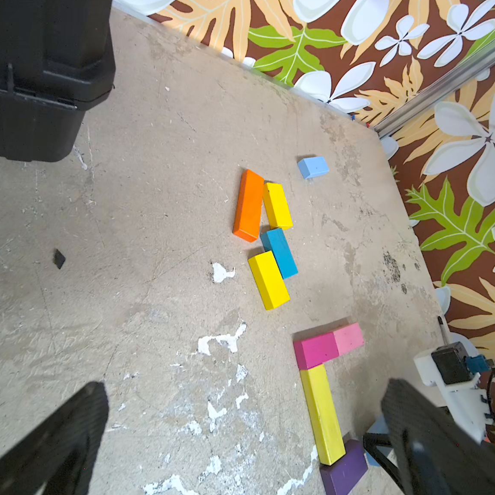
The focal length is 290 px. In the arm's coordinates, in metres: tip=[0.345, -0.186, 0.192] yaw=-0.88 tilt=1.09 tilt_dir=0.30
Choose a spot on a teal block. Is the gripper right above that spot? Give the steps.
Teal block: pixel (280, 252)
Where the gripper would land: (114, 399)
Offset right in the picture ≈ 0.161 m
Offset up in the picture ≈ 0.152 m
Picture right, in the arm's axes = (cos(yaw), sin(yaw)) = (cos(-0.88), sin(-0.88)) = (0.637, -0.771)
Picture up, in the arm's axes = (-sin(yaw), cos(yaw)) = (0.771, 0.637)
Move = offset right * picture right + offset up * picture up = 0.161 * (0.637, -0.771) + 0.152 * (0.771, 0.637) = (0.220, -0.027) m
New position = tip + move = (0.345, -0.186) + (0.220, -0.027) = (0.565, -0.213) m
Length of the move = sqrt(0.220^2 + (-0.027)^2) = 0.222 m
Lined up (within 0.02 m)? 0.222 >= 0.02, so no
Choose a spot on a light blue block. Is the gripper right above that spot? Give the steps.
Light blue block: pixel (312, 166)
Where the gripper would land: (114, 399)
Offset right in the picture ≈ 0.238 m
Offset up in the picture ≈ 0.317 m
Picture right, in the arm's axes = (cos(yaw), sin(yaw)) = (cos(-0.88), sin(-0.88)) = (0.637, -0.771)
Picture up, in the arm's axes = (-sin(yaw), cos(yaw)) = (0.771, 0.637)
Move = offset right * picture right + offset up * picture up = 0.238 * (0.637, -0.771) + 0.317 * (0.771, 0.637) = (0.396, 0.018) m
New position = tip + move = (0.345, -0.186) + (0.396, 0.018) = (0.741, -0.168) m
Length of the move = sqrt(0.396^2 + 0.018^2) = 0.396 m
Lined up (within 0.02 m)? 0.396 >= 0.02, so no
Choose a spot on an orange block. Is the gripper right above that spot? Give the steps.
Orange block: pixel (249, 206)
Where the gripper would land: (114, 399)
Offset right in the picture ≈ 0.113 m
Offset up in the picture ≈ 0.197 m
Picture right, in the arm's axes = (cos(yaw), sin(yaw)) = (cos(-0.88), sin(-0.88)) = (0.637, -0.771)
Picture up, in the arm's axes = (-sin(yaw), cos(yaw)) = (0.771, 0.637)
Move = offset right * picture right + offset up * picture up = 0.113 * (0.637, -0.771) + 0.197 * (0.771, 0.637) = (0.224, 0.038) m
New position = tip + move = (0.345, -0.186) + (0.224, 0.038) = (0.569, -0.148) m
Length of the move = sqrt(0.224^2 + 0.038^2) = 0.227 m
Lined up (within 0.02 m)? 0.227 >= 0.02, so no
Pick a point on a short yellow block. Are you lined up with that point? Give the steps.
Short yellow block: pixel (278, 206)
Where the gripper would land: (114, 399)
Offset right in the picture ≈ 0.159 m
Offset up in the picture ≈ 0.215 m
Picture right, in the arm's axes = (cos(yaw), sin(yaw)) = (cos(-0.88), sin(-0.88)) = (0.637, -0.771)
Picture up, in the arm's axes = (-sin(yaw), cos(yaw)) = (0.771, 0.637)
Move = offset right * picture right + offset up * picture up = 0.159 * (0.637, -0.771) + 0.215 * (0.771, 0.637) = (0.267, 0.014) m
New position = tip + move = (0.345, -0.186) + (0.267, 0.014) = (0.612, -0.172) m
Length of the move = sqrt(0.267^2 + 0.014^2) = 0.267 m
Lined up (within 0.02 m)? 0.267 >= 0.02, so no
